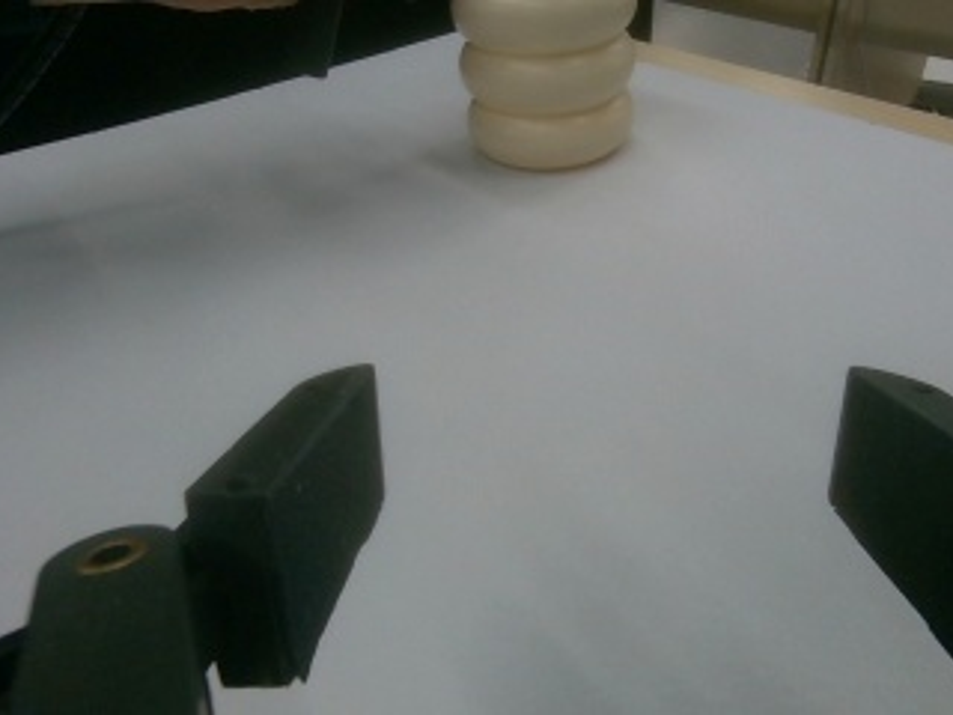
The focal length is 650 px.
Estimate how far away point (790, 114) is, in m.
0.429
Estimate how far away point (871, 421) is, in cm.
9.5
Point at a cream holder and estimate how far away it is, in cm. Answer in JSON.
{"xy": [549, 49], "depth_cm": 33.8}
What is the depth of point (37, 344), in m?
0.287
